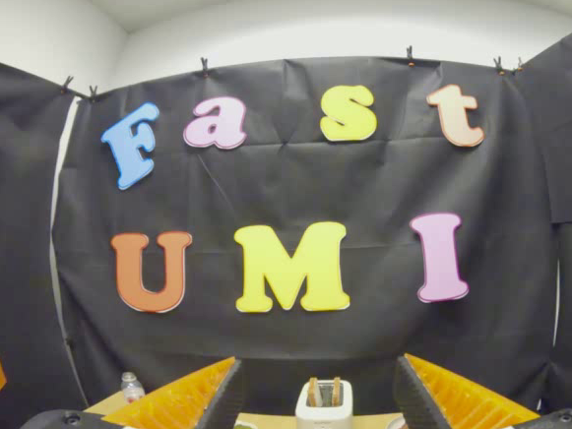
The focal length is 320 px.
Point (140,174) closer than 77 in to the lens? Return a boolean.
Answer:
True
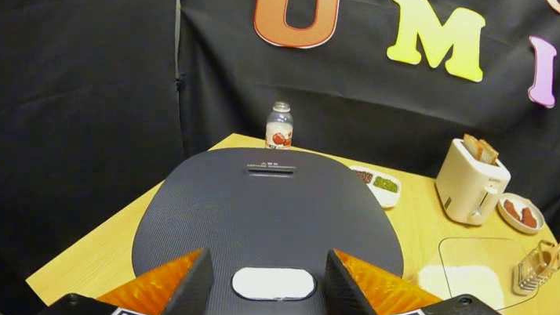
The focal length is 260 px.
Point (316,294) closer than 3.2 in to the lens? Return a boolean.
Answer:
False
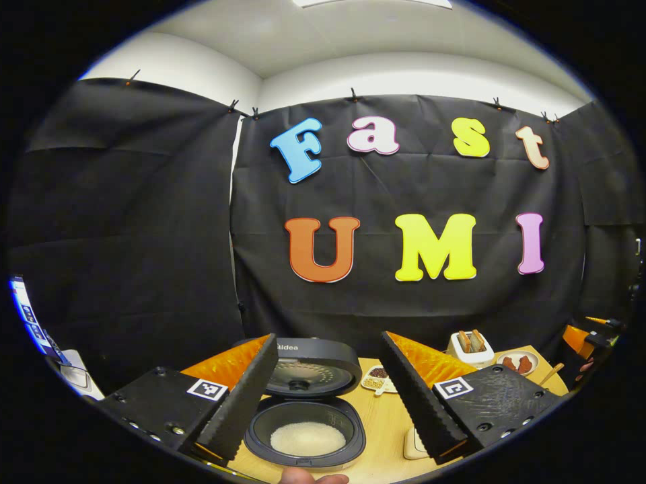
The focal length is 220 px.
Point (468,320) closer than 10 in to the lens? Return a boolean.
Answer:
False
